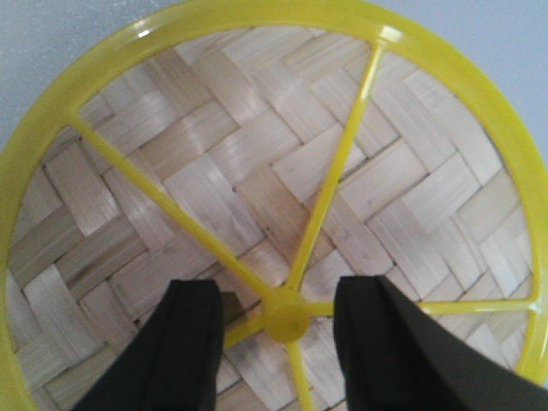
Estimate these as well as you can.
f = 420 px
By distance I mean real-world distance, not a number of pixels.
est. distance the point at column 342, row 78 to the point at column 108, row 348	0.12 m.
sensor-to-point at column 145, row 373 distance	0.08 m.
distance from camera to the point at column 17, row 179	0.14 m.
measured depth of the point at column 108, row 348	0.14 m.
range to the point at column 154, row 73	0.15 m.
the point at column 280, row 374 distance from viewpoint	0.14 m.
